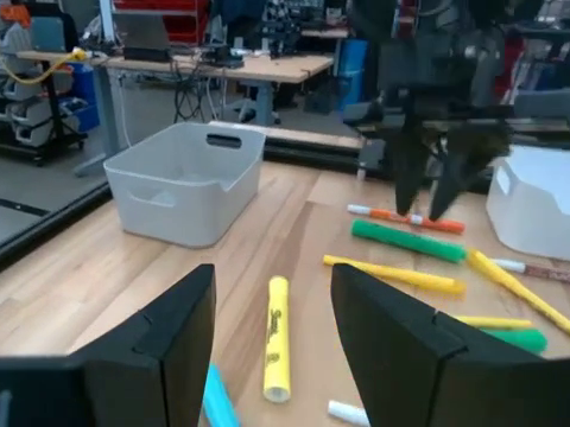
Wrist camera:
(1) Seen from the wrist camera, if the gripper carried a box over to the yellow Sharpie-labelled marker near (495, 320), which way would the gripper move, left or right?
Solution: right
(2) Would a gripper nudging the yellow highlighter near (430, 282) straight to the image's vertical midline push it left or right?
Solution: left
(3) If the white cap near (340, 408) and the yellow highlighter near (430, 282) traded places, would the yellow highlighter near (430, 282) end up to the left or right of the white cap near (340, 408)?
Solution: left
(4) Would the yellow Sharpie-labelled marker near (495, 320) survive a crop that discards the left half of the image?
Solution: yes
